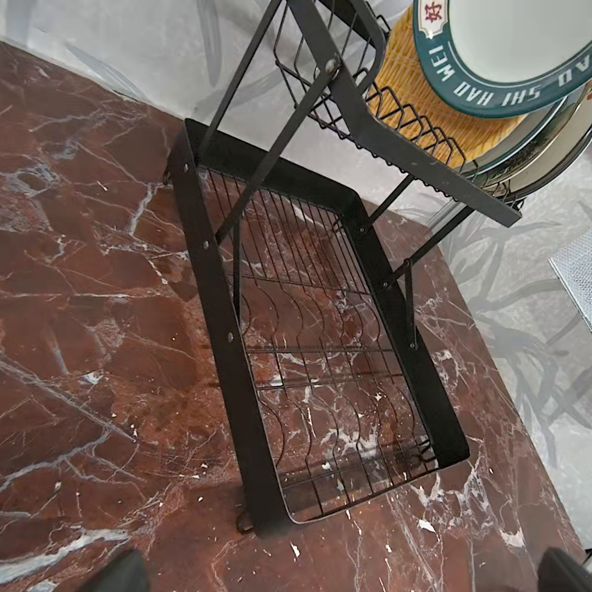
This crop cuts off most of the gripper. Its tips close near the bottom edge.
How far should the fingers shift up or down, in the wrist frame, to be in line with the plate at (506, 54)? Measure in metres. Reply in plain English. Jog 0.144 metres up.
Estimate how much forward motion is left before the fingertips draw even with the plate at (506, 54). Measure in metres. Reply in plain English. Estimated 0.322 metres.
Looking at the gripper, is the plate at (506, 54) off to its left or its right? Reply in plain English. The answer is right.
